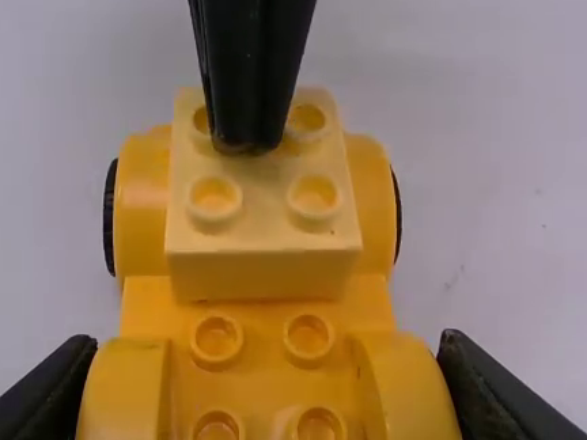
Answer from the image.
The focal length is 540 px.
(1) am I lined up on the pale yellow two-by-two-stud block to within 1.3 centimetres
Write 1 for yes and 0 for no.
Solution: 0
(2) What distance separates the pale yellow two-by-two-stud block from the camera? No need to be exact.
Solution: Approx. 9 centimetres
